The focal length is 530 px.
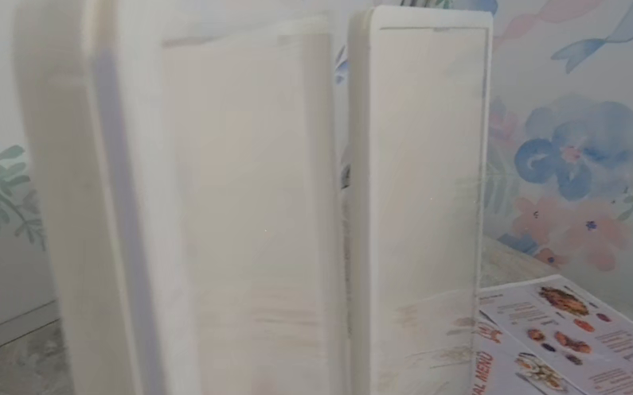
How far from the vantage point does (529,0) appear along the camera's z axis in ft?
2.795

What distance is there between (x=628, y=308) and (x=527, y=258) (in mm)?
123

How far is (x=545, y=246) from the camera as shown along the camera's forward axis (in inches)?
36.20

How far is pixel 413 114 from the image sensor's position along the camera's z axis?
31.3 cm

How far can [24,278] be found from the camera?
1.410 feet

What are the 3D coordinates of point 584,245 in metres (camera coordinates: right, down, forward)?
(0.373, 0.069, 0.894)

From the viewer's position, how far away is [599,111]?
849 millimetres

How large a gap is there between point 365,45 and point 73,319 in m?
0.216

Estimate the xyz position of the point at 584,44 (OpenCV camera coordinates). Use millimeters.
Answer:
(346, -192, 838)

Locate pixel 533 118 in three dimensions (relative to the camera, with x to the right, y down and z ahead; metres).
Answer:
(0.300, -0.106, 0.885)

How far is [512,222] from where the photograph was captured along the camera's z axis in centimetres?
93.2

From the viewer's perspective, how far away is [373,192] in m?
0.269

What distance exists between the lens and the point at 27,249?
423 mm

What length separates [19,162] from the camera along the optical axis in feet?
1.268
